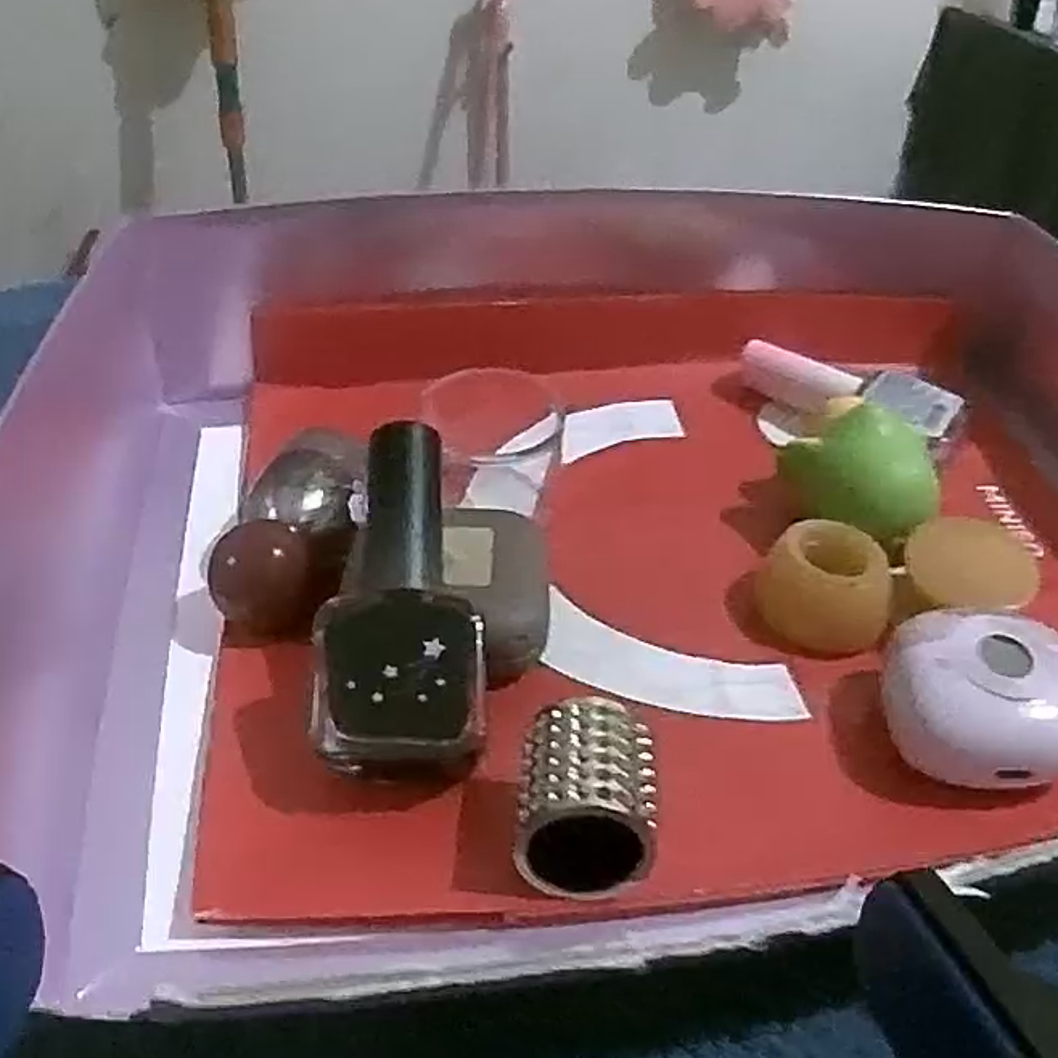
For the gold studded cylinder at [590, 759], the width is 1.0 inches.
The overall length of the gold studded cylinder at [590, 759] works out to 1.5 inches.
